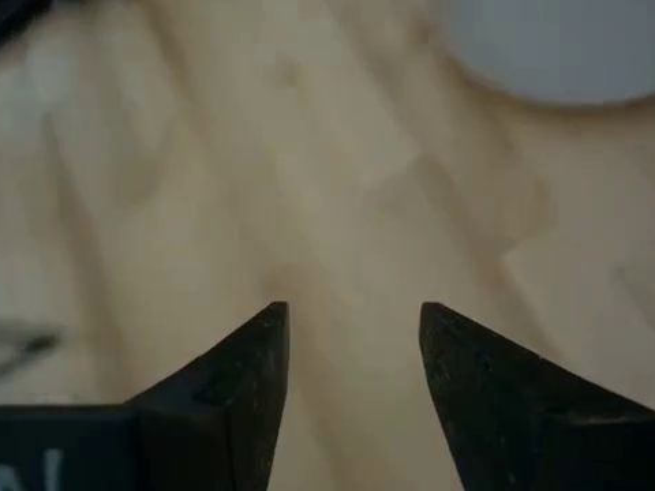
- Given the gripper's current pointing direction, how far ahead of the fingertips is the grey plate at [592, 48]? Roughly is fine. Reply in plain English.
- Around 20 cm forward.
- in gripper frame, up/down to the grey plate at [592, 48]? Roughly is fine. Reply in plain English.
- You need 8 cm up.
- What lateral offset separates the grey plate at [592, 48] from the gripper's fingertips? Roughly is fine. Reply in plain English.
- Probably 15 cm to the right.
